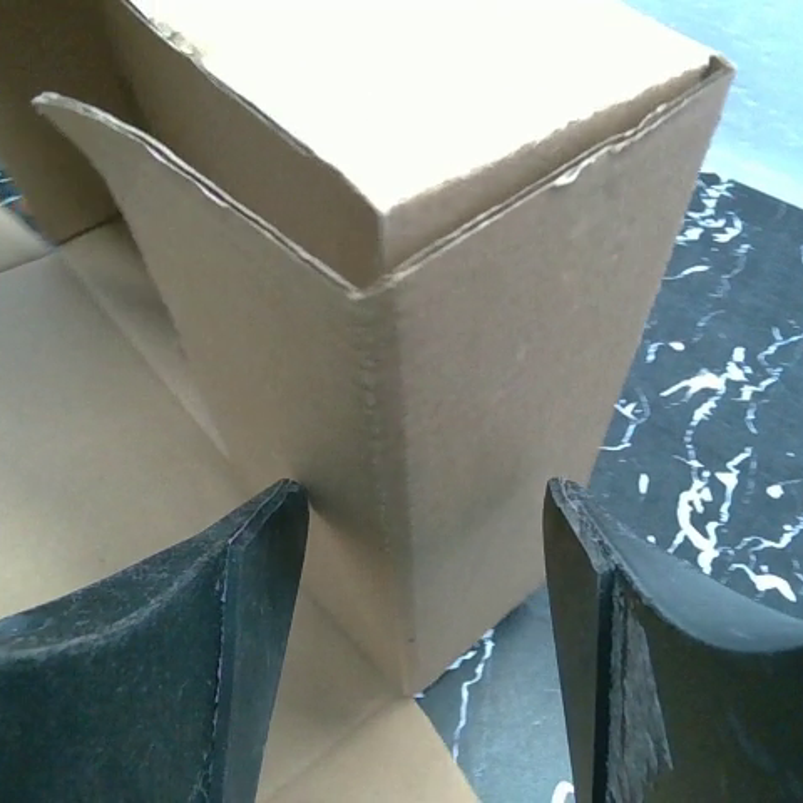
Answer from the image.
Can you tell how far the paper box at (395, 174) is from the camera? I need it in centimetres. Leave out the unit.

8.8

